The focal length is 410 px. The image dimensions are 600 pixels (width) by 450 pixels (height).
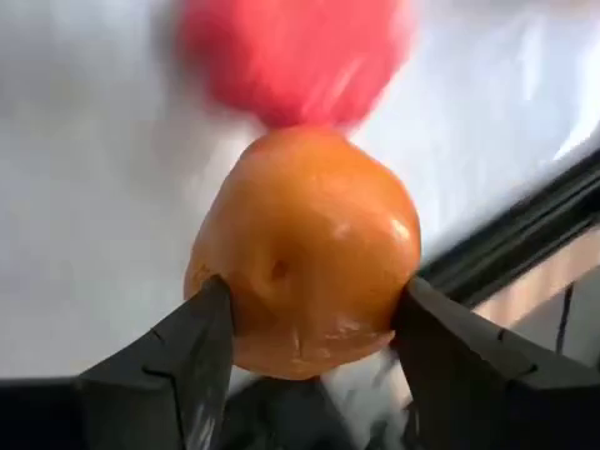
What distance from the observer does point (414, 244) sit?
9.9cm

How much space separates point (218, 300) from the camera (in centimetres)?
8.9

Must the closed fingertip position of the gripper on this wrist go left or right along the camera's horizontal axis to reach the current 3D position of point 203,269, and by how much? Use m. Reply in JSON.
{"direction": "left", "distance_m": 0.030}

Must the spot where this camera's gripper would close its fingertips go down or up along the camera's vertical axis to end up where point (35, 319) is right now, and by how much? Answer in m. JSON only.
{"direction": "down", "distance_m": 0.030}

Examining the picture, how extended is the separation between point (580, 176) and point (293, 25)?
1.112 feet

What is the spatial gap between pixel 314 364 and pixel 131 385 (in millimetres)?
60

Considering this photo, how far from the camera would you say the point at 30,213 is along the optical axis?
174 millimetres

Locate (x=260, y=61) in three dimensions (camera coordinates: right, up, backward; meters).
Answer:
(-0.013, 0.054, -0.133)

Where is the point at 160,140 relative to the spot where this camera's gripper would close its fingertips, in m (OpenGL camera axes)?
(-0.069, 0.059, -0.077)

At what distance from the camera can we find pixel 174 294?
23.5 centimetres

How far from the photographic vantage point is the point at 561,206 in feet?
1.21

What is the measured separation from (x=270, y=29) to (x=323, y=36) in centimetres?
1.9

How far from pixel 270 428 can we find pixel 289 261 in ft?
0.70

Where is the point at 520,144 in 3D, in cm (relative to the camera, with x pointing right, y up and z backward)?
(16.5, 6.1, -31.4)

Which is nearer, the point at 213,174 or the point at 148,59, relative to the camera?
the point at 148,59

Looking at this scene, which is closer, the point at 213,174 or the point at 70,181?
the point at 70,181

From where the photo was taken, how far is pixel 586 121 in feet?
1.10

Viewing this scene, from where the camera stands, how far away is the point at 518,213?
353mm

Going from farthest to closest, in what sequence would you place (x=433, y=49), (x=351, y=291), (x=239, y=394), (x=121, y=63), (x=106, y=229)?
(x=239, y=394), (x=433, y=49), (x=106, y=229), (x=121, y=63), (x=351, y=291)

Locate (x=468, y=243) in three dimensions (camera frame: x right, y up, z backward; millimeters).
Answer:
(139, -15, -345)

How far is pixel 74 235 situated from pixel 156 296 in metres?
0.06

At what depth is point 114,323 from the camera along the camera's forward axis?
0.23 m

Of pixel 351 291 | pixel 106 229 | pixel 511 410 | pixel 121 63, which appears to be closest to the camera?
pixel 511 410

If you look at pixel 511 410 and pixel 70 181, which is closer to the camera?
pixel 511 410

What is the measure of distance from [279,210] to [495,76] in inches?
9.24

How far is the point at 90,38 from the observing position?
0.502 feet

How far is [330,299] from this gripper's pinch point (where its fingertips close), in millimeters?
15
